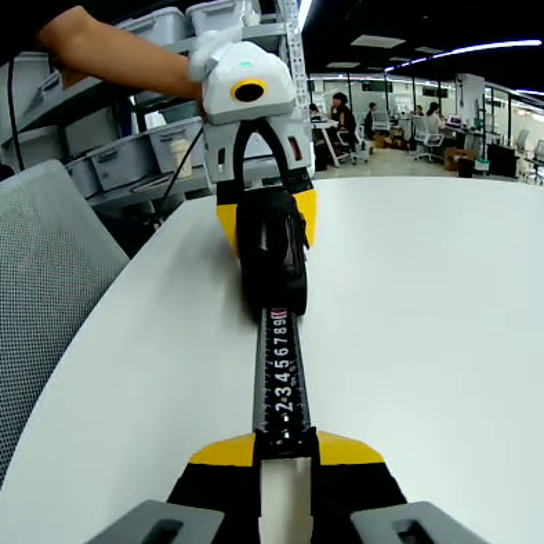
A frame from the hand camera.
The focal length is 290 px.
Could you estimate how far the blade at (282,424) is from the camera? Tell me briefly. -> Looks like 125mm.
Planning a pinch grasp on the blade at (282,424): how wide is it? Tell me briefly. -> About 24mm across.
